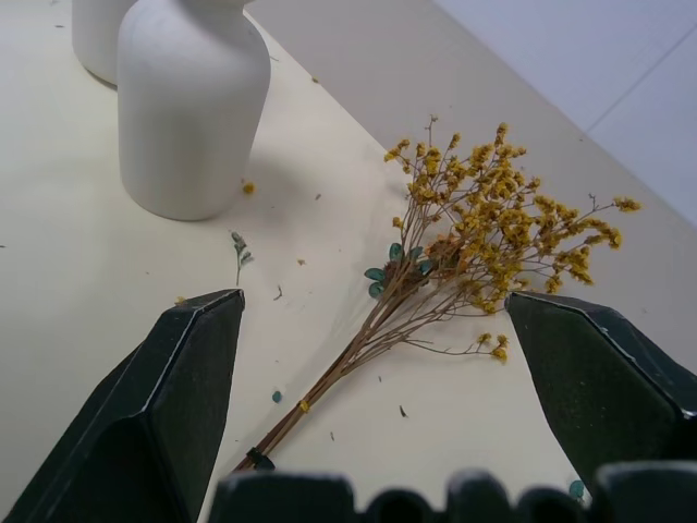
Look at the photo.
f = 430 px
Estimate how far from the lens the yellow bouquet near (457, 256) is. (Unit: mm) Roughly is fine.
=> 308
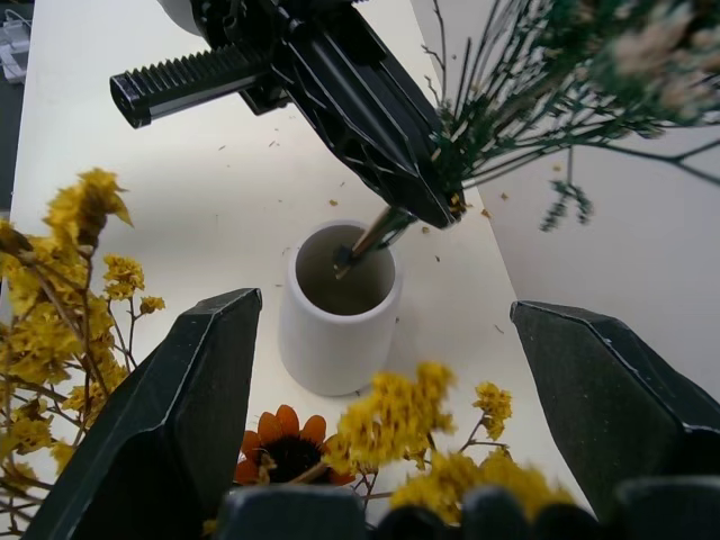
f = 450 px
Estimate how far from the lens the surface at (33, 199) is. (Unit: mm) Roughly is fine.
=> 371
